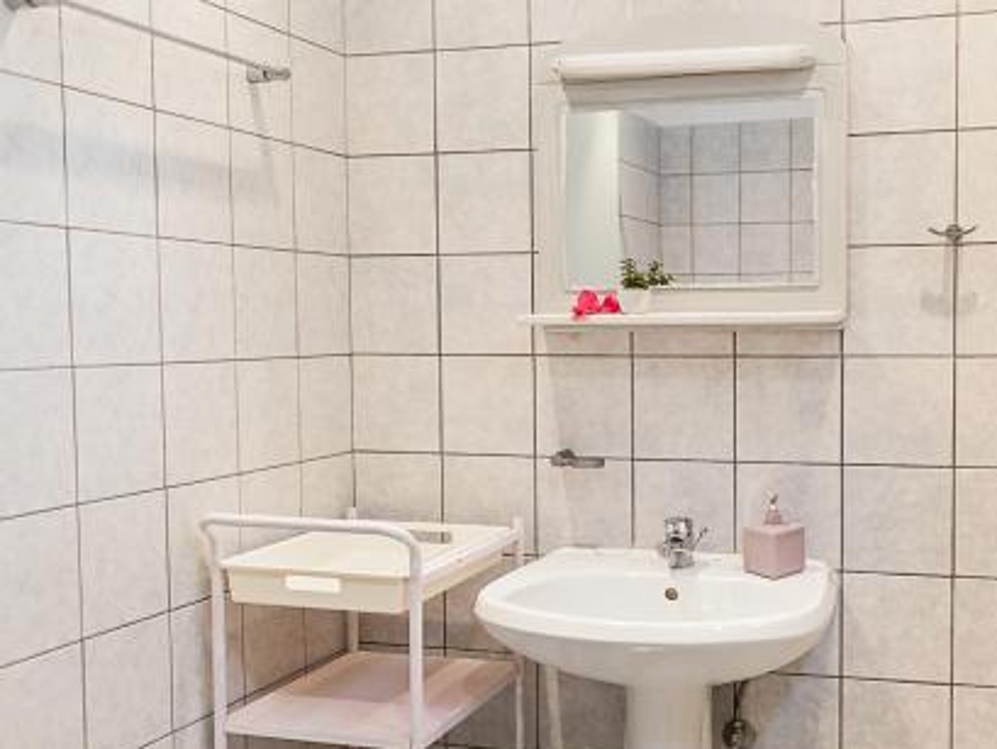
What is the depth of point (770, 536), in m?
2.486
